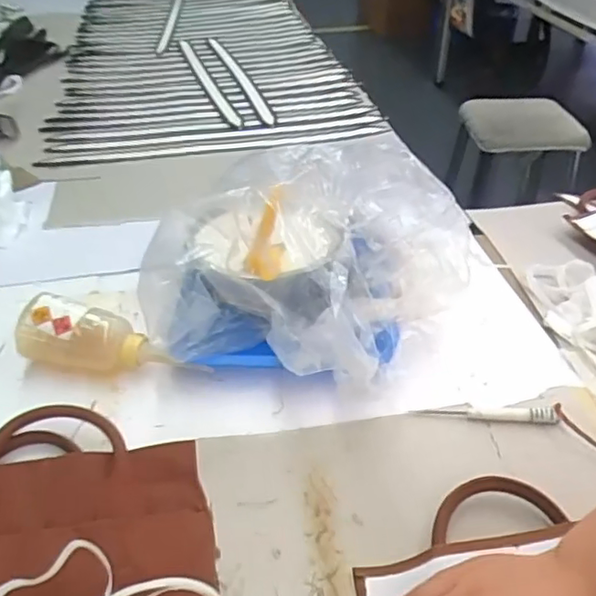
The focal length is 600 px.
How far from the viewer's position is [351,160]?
664 millimetres

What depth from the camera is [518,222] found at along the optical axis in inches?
32.19

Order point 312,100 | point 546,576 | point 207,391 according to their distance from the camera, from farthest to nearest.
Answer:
point 312,100, point 207,391, point 546,576

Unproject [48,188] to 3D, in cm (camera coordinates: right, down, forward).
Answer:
(-36.7, -16.1, 88.8)

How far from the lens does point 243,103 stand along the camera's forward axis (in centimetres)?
116.2

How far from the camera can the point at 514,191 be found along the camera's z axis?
6.537ft

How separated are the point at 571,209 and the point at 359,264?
46.3 centimetres

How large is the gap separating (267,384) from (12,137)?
2.475 feet

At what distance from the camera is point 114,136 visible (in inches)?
41.78

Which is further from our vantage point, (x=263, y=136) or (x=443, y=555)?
(x=263, y=136)

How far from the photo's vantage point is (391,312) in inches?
22.17

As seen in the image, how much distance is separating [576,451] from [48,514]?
422 mm

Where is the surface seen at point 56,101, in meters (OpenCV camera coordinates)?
(-0.479, -0.391, 1.194)

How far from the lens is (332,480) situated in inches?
19.42

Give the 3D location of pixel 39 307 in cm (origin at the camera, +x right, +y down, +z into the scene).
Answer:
(-24.1, 0.9, 56.3)

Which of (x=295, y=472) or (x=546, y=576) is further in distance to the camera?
(x=295, y=472)

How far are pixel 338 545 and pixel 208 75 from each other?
43.57 inches

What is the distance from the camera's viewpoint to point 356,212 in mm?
527

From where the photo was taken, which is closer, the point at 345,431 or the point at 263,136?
the point at 345,431

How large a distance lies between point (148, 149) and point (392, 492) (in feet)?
2.404

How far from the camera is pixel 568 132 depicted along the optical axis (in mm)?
1727

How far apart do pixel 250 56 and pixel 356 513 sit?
3.906 feet

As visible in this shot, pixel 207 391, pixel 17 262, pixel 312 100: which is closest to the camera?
pixel 207 391
